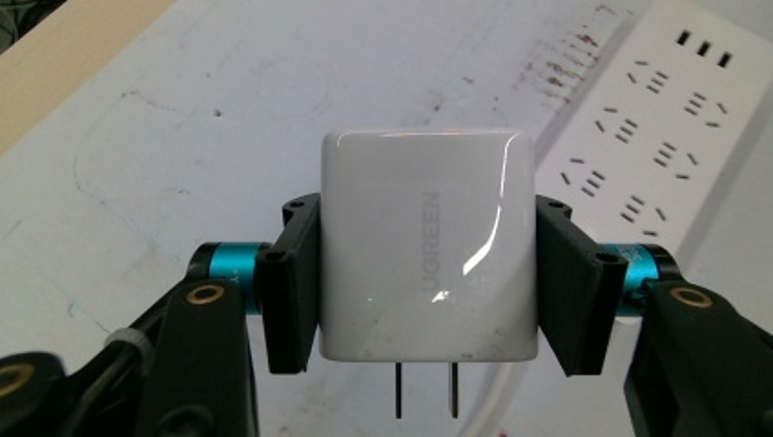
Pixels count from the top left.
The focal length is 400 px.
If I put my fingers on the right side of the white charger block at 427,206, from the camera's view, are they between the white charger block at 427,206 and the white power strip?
Yes.
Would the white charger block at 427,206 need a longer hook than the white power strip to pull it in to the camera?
No.
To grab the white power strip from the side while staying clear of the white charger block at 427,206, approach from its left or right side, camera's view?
Right.
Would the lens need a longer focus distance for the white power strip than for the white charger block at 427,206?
Yes.
